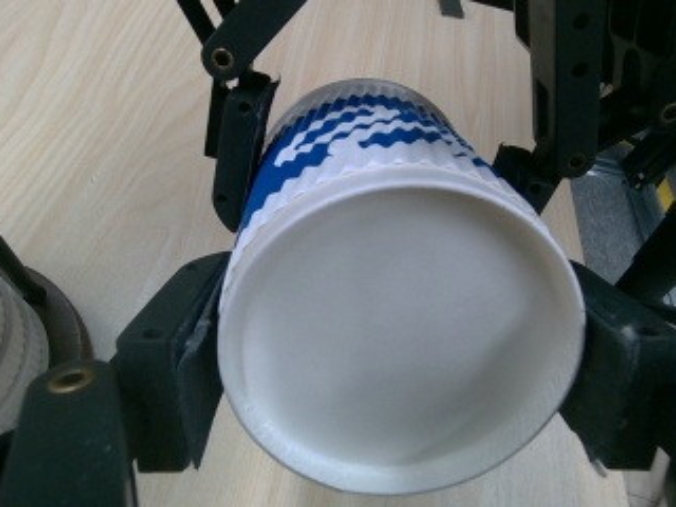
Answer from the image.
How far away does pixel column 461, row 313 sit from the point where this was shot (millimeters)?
73 mm from the camera.
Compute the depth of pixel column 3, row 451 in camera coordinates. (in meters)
0.061 m, roughly.
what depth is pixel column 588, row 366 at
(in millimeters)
Close to 76 mm.
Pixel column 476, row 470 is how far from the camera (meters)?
It's 0.078 m away.
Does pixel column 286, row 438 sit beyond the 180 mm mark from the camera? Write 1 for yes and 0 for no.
0
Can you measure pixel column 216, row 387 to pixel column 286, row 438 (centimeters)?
They're about 1.5 cm apart.
